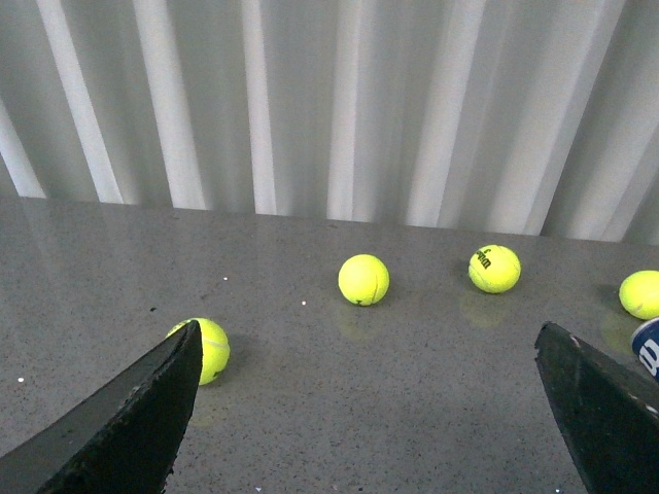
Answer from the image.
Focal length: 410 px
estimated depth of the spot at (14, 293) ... 20.8 inches
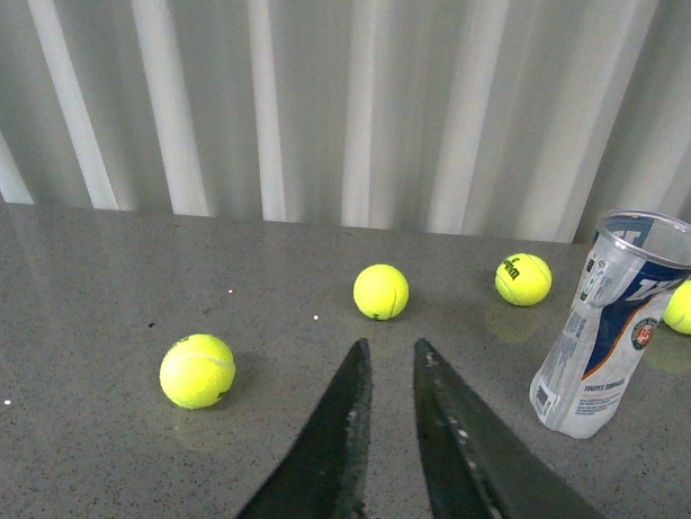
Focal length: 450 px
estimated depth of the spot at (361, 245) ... 28.1 inches
